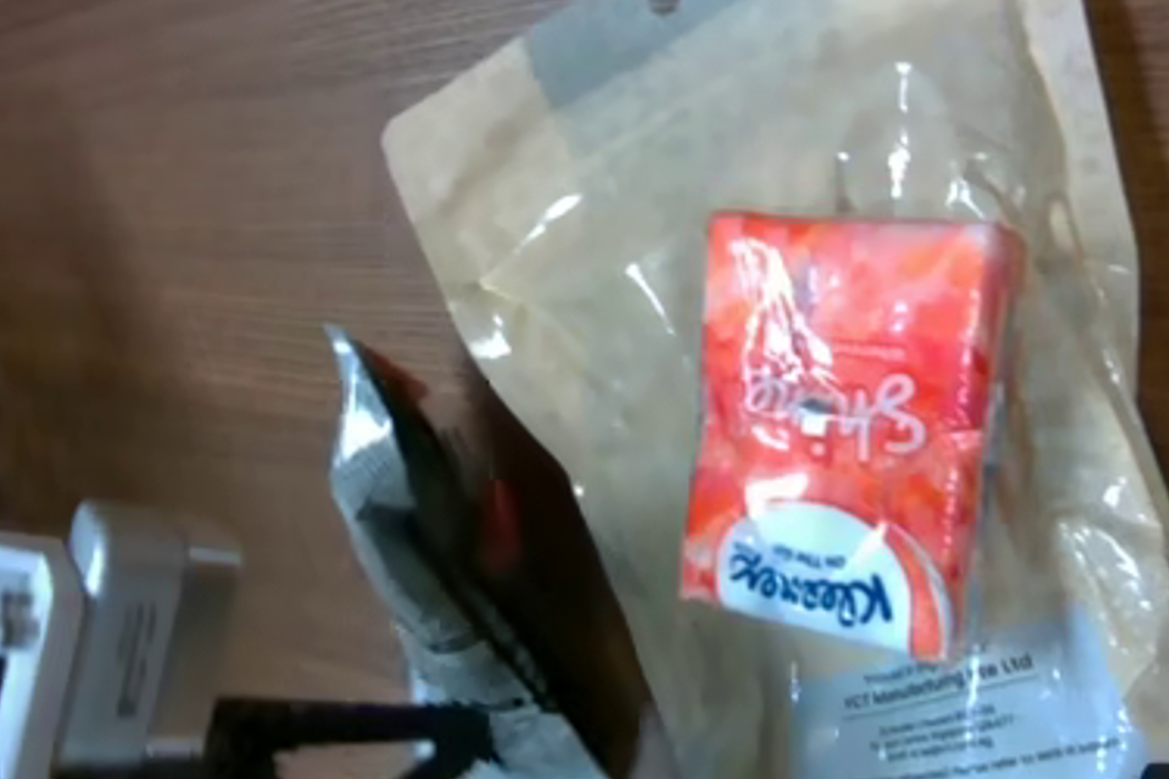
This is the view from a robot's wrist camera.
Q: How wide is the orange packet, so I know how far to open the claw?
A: Looks like 2.1 inches.
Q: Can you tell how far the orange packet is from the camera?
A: Its depth is about 7.0 inches.
